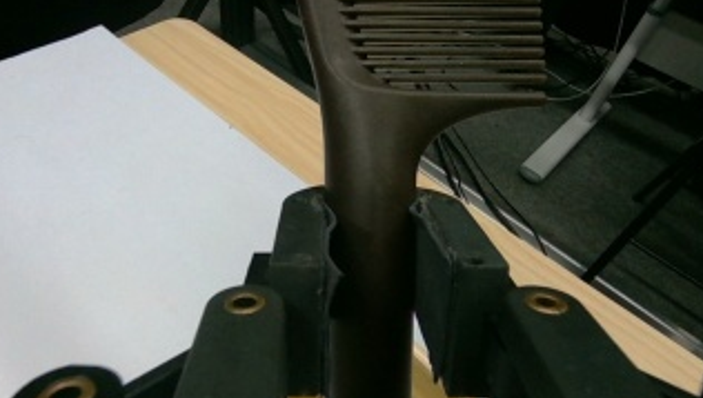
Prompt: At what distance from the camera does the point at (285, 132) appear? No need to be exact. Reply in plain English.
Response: I'd say 44 cm.

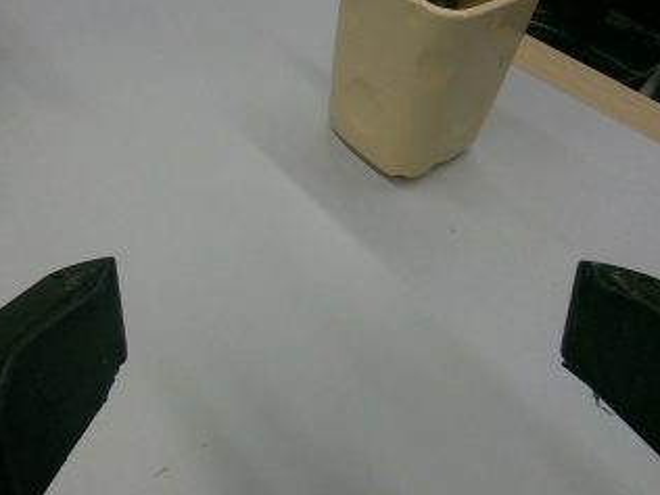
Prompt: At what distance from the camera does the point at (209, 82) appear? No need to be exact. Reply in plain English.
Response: I'd say 33 cm.

